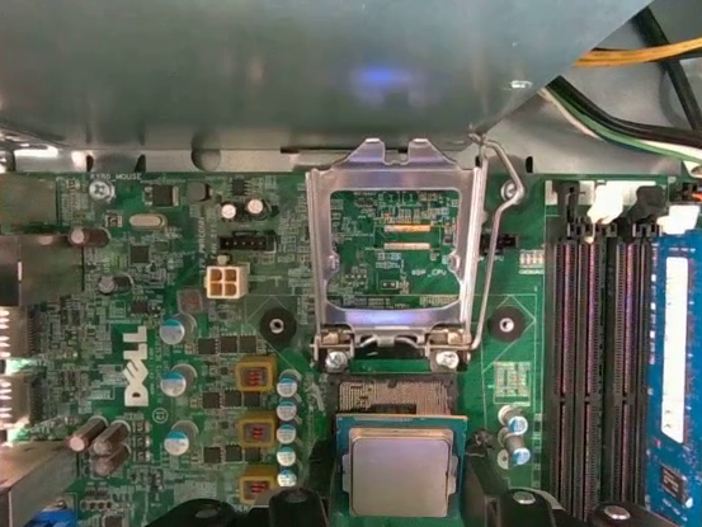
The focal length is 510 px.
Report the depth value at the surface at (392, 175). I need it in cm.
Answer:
13.5 centimetres
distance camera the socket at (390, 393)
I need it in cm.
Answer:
16.1 centimetres
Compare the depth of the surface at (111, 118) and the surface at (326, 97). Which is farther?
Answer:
The surface at (111, 118)
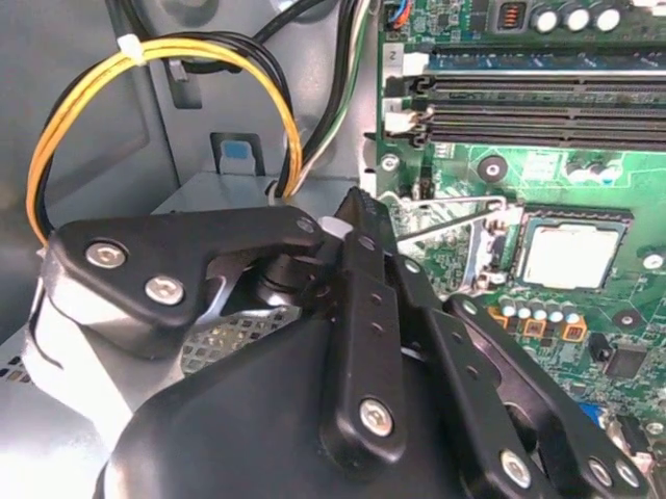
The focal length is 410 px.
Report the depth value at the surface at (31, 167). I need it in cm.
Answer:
12.5 centimetres
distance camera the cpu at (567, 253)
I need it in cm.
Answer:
18.0 centimetres
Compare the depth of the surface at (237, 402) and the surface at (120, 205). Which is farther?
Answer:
The surface at (120, 205)
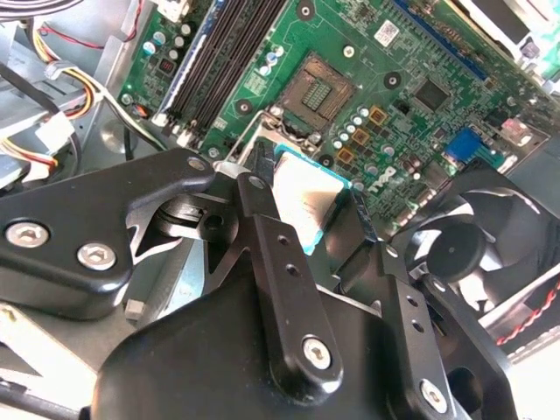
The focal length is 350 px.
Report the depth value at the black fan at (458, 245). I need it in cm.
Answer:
18.9 centimetres
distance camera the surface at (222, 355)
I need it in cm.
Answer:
6.3 centimetres
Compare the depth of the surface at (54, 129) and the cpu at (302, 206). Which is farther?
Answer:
The surface at (54, 129)
